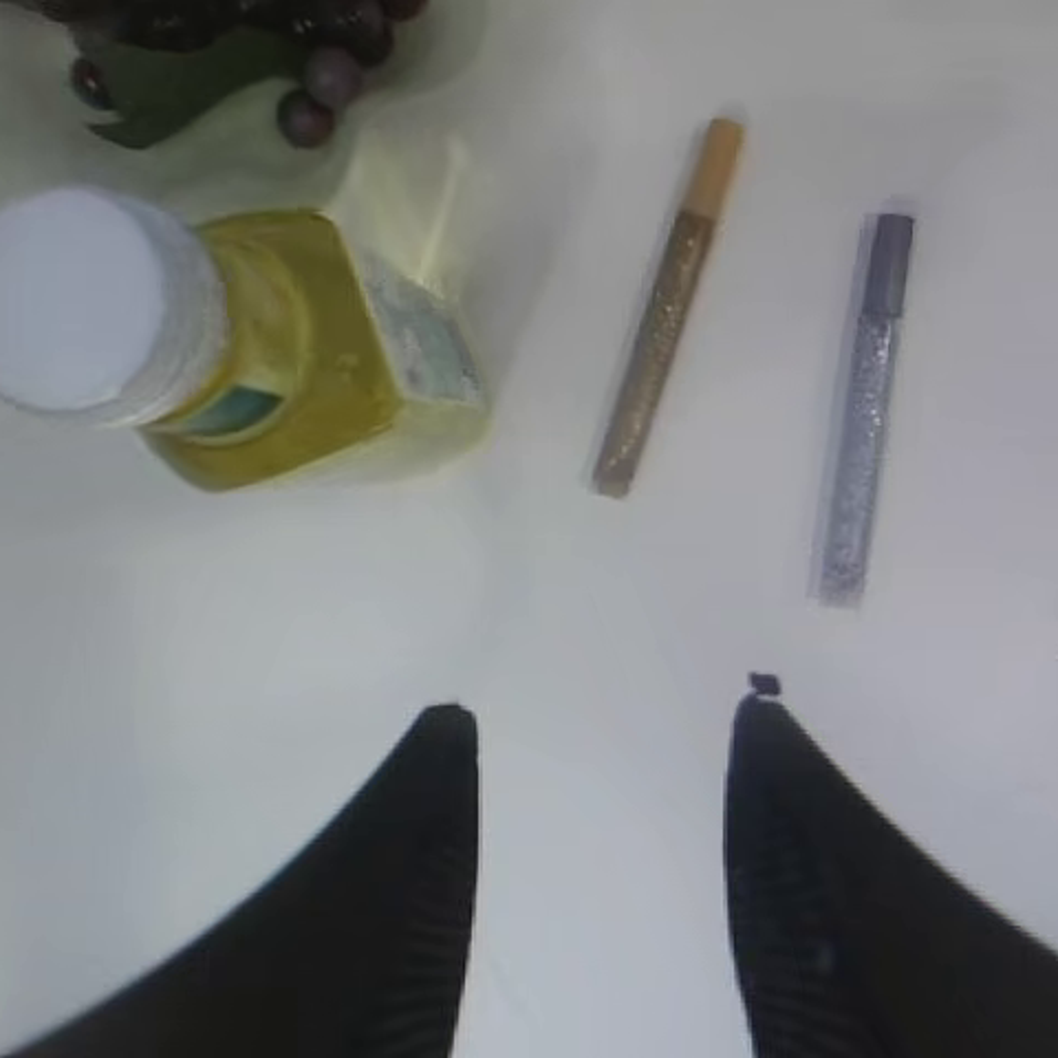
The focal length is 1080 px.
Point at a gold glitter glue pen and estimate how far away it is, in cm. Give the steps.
Position in the image: (695, 225)
Edge pixels: (606, 495), (729, 120)
Span in the image = √((729 - 606)² + (495 - 120)²) = 395 px
Physical span ≈ 13.1 cm
Depth = focal length × physical span / span in the image = 1080 × 13.1 / 395 = 35.8 cm
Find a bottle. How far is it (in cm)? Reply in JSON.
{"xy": [263, 351], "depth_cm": 21.2}
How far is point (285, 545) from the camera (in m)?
0.386
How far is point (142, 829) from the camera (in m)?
0.393
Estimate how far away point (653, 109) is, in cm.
37.1
